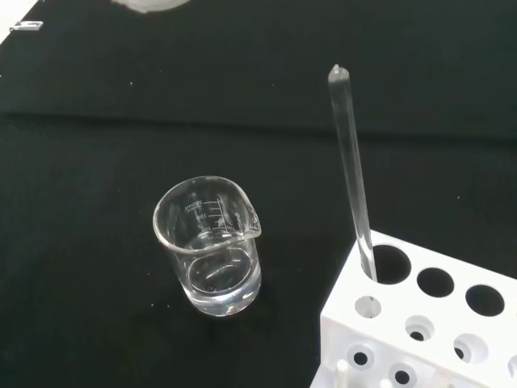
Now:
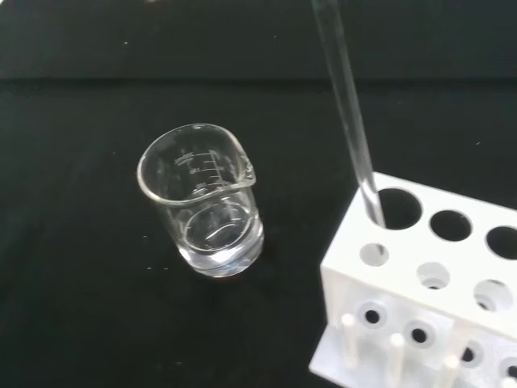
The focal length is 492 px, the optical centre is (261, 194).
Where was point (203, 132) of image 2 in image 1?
[215, 183]
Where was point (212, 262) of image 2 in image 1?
[214, 303]
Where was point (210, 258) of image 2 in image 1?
[213, 299]
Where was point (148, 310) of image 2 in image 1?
[151, 346]
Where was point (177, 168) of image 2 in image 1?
[186, 214]
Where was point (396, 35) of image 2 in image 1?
[385, 92]
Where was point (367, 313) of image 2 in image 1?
[356, 354]
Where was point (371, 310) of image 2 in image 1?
[360, 352]
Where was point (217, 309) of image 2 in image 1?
[217, 347]
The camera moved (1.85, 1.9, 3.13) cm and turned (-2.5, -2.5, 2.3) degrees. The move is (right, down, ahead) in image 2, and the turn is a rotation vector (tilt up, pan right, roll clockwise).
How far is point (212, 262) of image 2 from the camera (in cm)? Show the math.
Same point in image 1: (214, 303)
Lens distortion: small
With the camera's turn undone = (214, 303) rotated by (2.5, 2.5, -2.3) degrees = (240, 282)
Parallax in x = 240 - 212 = 28 px
Pixels from centre = 240 - 261 = -21 px
Depth = (focal length · move right - pixels from centre · move ahead) / parallax = (492 · 1.85 - (-21) · 3.13) / 28 = (910.2 - (-65.73)) / 28 = 975.93 / 28 = 34.9 cm
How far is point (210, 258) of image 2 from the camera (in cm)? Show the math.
Same point in image 1: (213, 299)
Lens distortion: small
With the camera's turn undone = (213, 299) rotated by (2.5, 2.5, -2.3) degrees = (239, 278)
Parallax in x = 239 - 210 = 29 px
Pixels from centre = 239 - 261 = -22 px
Depth = (focal length · move right - pixels from centre · move ahead) / parallax = (492 · 1.85 - (-22) · 3.13) / 29 = (910.2 - (-68.86)) / 29 = 979.06 / 29 = 33.8 cm
